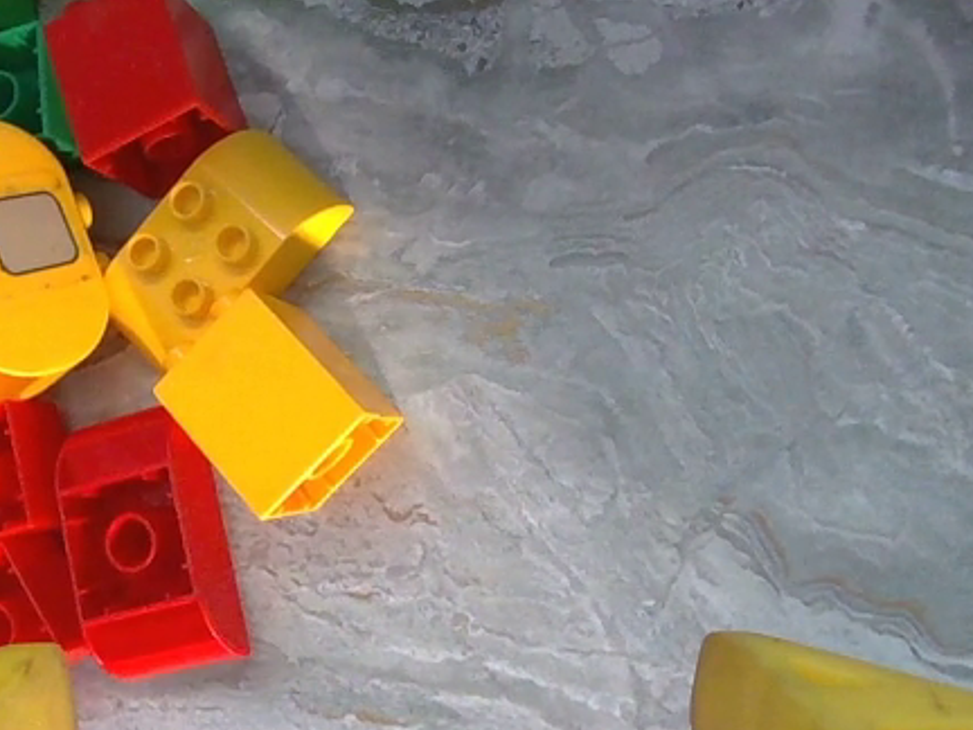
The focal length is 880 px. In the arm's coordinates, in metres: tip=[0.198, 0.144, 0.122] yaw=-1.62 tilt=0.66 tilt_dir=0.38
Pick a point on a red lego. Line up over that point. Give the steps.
Red lego: at (149, 91)
Where the gripper would land: (534, 578)
Error right in the image ≈ -0.077 m
Error up in the image ≈ 0.110 m
Image right, in the arm's axes = (cos(yaw), sin(yaw)) = (cos(-1.62), sin(-1.62)) = (-0.049, -0.999)
Image up, in the arm's axes = (-sin(yaw), cos(yaw)) = (0.999, -0.049)
Move = error right × image right + error up × image up = -0.077 × (-0.049, -0.999) + 0.110 × (0.999, -0.049) = (0.114, 0.072) m
Goal = tip + move = (0.198, 0.144) + (0.114, 0.072) = (0.312, 0.216) m
Distance to move = √(0.114² + 0.072²) = 0.135 m
Lined up to begin with (within 0.02 m)? 0.135 ≥ 0.02, so no
